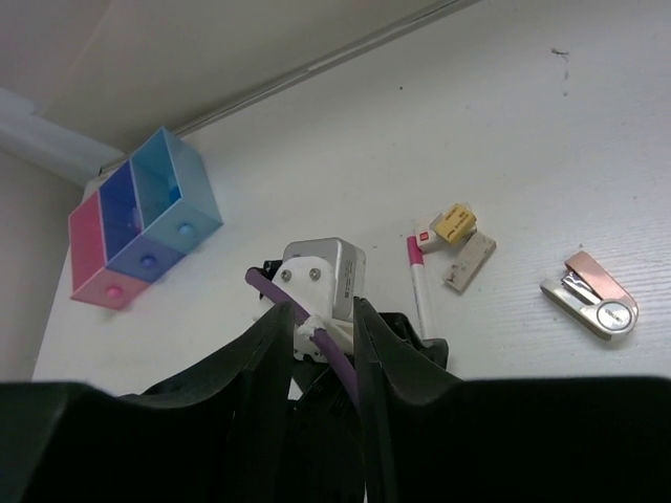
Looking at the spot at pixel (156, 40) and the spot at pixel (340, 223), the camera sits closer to the spot at pixel (340, 223).
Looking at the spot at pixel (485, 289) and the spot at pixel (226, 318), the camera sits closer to the spot at pixel (485, 289).
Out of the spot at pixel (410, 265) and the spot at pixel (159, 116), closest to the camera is the spot at pixel (410, 265).
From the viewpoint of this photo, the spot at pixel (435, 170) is 428 mm away.
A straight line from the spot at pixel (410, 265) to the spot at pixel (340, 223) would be 103 mm long.
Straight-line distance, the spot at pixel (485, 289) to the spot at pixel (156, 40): 555 mm.
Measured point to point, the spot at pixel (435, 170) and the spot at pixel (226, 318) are 296 mm apart.
